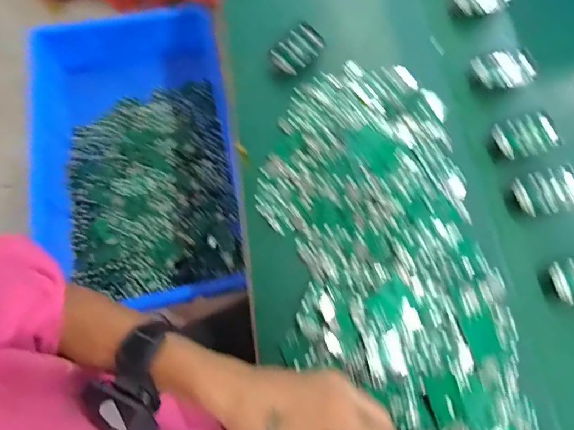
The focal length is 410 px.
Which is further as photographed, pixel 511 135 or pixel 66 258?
pixel 66 258

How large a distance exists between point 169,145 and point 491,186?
0.642 meters

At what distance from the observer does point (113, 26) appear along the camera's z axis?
873mm

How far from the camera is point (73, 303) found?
1.235 feet

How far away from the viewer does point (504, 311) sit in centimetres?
45.6

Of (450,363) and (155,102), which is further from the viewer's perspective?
(155,102)

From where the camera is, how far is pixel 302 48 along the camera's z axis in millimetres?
527

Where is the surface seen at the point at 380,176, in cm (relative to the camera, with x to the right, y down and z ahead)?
(11.0, -4.5, 47.5)

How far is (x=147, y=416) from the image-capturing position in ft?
1.061

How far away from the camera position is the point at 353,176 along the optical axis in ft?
1.540

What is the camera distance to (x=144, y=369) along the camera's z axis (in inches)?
13.45

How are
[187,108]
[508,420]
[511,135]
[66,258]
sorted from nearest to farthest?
1. [508,420]
2. [511,135]
3. [66,258]
4. [187,108]

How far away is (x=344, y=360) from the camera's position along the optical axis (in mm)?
433

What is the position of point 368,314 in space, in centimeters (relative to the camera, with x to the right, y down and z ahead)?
(8.7, 10.5, 43.7)

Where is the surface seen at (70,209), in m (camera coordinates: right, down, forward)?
(-0.446, -0.013, 0.835)

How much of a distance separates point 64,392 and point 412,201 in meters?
0.385

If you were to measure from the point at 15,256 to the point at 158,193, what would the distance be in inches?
20.45

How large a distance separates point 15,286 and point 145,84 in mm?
770

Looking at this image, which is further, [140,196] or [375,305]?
[140,196]

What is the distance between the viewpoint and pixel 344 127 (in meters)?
0.515

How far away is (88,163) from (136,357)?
0.639 metres

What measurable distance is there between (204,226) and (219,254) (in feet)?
0.219

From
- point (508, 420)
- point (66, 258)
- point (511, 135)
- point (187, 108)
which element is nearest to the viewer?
point (508, 420)
